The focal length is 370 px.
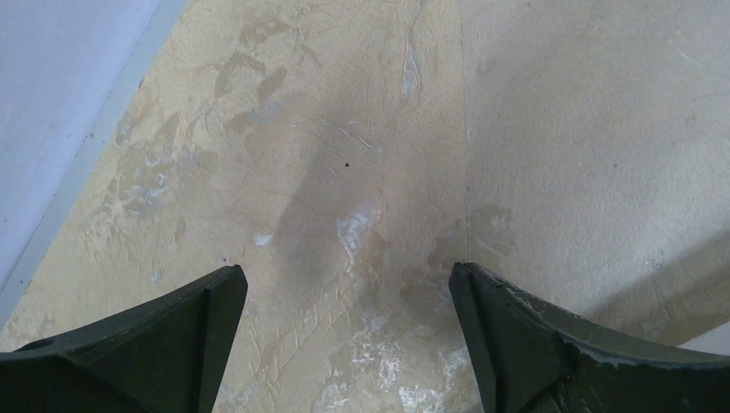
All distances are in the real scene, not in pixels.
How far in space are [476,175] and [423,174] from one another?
0.069 ft

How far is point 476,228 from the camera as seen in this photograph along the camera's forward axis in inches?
5.83

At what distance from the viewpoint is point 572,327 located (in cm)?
8.3

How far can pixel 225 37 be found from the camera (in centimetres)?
17.8

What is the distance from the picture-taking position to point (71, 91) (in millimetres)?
196

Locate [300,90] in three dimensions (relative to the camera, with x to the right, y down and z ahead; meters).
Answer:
(-0.032, -0.054, 0.168)

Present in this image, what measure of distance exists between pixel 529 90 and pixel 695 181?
6.4 cm

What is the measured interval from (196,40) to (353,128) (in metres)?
0.097

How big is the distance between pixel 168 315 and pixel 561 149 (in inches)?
5.49

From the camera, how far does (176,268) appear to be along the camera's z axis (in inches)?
7.60

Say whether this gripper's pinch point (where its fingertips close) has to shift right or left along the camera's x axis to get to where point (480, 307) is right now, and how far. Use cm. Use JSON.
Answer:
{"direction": "right", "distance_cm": 4.6}

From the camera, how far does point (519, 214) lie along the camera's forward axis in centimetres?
14.3

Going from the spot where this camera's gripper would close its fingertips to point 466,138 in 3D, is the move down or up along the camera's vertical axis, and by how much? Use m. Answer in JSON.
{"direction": "up", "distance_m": 0.053}

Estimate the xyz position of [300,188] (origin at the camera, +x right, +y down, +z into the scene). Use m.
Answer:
(-0.032, -0.010, 0.170)

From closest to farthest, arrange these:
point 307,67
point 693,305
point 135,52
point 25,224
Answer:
point 693,305 < point 307,67 < point 135,52 < point 25,224

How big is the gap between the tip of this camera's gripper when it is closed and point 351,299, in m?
0.023

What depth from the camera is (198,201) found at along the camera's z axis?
0.613 ft

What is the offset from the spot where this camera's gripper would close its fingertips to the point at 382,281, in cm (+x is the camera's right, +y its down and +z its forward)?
(1.3, 0.6, 1.2)

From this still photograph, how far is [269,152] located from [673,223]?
0.164 metres

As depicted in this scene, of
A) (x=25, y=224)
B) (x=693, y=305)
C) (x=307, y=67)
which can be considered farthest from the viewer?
(x=25, y=224)

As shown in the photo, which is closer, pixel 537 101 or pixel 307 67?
pixel 537 101

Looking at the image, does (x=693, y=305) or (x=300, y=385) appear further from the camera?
(x=300, y=385)

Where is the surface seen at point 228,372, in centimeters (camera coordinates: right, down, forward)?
(-7.2, 8.3, 18.7)

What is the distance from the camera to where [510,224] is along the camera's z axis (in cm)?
14.4

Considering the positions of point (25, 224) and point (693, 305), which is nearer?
point (693, 305)

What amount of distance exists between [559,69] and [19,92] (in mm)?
247

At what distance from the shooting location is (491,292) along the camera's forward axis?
11.7cm
